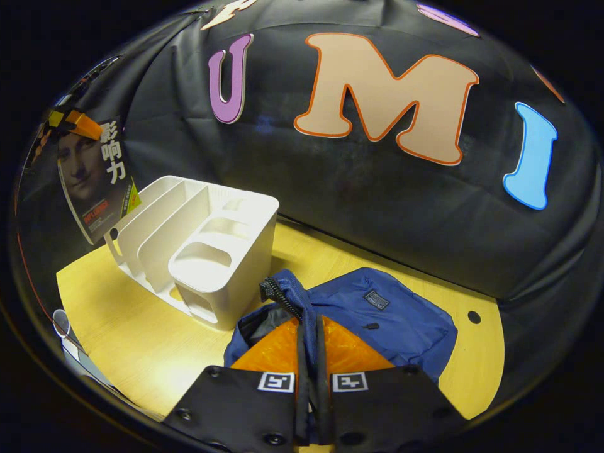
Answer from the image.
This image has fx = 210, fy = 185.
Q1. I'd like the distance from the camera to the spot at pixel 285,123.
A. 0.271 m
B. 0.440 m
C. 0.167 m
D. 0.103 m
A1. B

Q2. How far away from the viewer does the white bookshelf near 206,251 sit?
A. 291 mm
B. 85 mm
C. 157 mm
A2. A

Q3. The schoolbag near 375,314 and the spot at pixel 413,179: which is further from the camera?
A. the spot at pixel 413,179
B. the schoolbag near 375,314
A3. A

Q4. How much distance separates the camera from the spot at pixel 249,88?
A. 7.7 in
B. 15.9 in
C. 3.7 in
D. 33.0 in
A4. B

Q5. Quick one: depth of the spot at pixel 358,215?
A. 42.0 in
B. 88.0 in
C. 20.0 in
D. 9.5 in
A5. C

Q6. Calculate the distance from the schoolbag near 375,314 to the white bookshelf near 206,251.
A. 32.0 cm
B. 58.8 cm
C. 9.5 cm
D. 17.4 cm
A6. A

